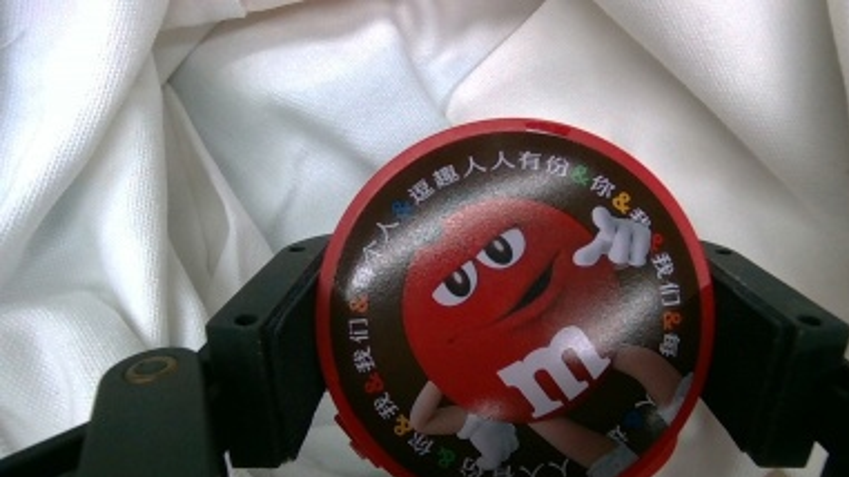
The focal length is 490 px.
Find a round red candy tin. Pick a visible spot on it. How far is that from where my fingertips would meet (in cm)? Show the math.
Where the fingertips would meet: at (515, 276), depth ≈ 11.2 cm
Round red candy tin: at (513, 306), depth ≈ 7.1 cm
Ahead = object depth − fingertip depth = 7.1 − 11.2 = -4.1 cm
Right of the fingertips ≈ -0.4 cm
Down from the fingertips ≈ 0.4 cm
Distance = √(ahead² + right² + down²) = √((-4.1)² + (-0.4)² + 0.4²) = 4.1 cm
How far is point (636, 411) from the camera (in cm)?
7.1
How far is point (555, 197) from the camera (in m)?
0.071
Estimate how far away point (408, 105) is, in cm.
15.3
